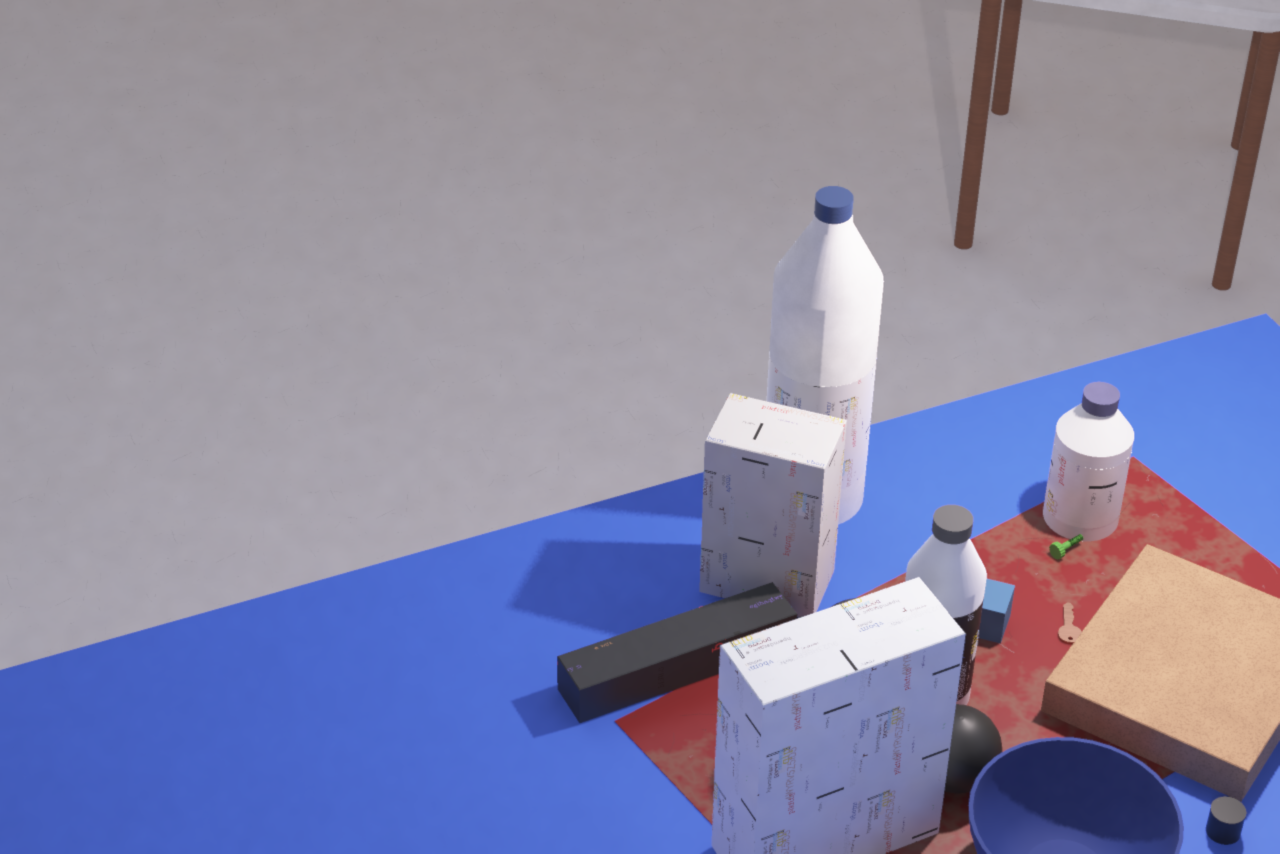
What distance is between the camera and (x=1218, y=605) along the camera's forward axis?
1949 mm

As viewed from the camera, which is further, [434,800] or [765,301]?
[765,301]

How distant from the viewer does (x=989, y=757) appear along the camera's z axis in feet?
5.916

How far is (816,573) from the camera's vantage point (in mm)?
1946

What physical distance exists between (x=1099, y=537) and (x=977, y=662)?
188 millimetres

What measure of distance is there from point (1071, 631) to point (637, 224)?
1779 millimetres

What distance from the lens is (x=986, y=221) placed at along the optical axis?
366.4cm

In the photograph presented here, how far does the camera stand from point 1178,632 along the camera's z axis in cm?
192.5

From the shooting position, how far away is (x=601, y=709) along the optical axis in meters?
1.892

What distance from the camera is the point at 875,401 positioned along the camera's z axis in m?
3.333

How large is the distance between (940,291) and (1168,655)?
5.465 ft

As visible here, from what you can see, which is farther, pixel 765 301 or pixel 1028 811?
pixel 765 301

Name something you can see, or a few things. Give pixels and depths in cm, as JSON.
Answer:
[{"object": "cap", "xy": [1225, 820], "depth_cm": 179.1}]

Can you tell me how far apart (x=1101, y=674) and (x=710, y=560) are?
1.067 feet

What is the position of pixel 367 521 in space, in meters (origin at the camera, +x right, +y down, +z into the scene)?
(-0.352, 0.122, 3.135)

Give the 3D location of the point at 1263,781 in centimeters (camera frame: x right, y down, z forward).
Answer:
(47.6, 27.1, 185.3)

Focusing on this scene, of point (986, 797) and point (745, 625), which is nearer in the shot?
point (986, 797)

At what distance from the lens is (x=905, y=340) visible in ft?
11.280
